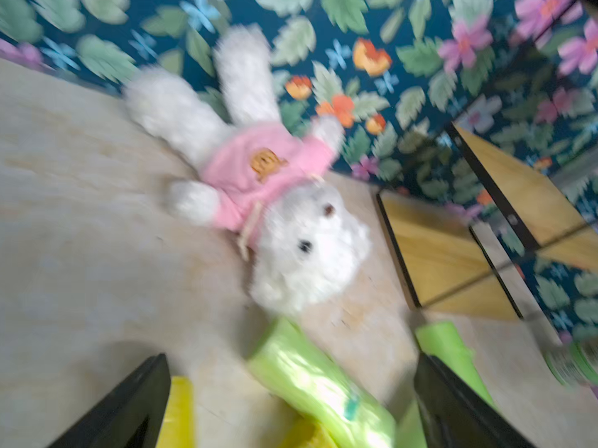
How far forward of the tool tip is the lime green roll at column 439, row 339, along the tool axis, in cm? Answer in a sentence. Counting only the direction the gripper points, the lime green roll at column 439, row 339 is ahead of the jaw tips by 17 centimeters.
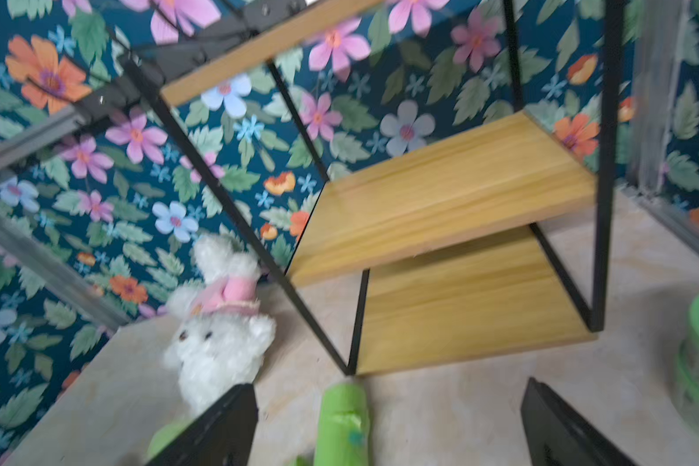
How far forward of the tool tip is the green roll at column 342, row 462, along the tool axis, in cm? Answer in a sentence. Counting only the direction the gripper points, the green roll at column 342, row 462 is ahead of the jaw tips by 9 centimeters.
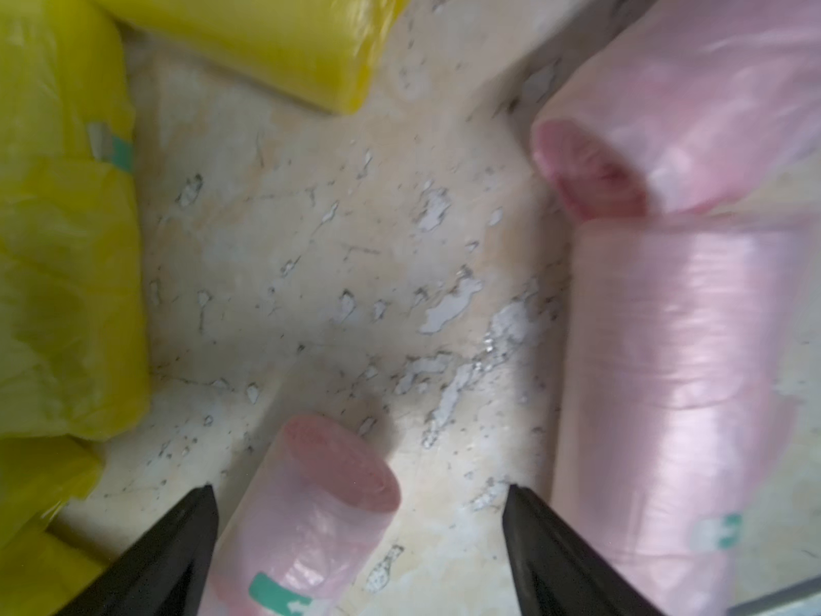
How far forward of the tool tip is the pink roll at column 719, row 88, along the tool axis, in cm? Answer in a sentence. Counting only the direction the gripper points, the pink roll at column 719, row 88 is ahead of the jaw tips by 3 centimeters.
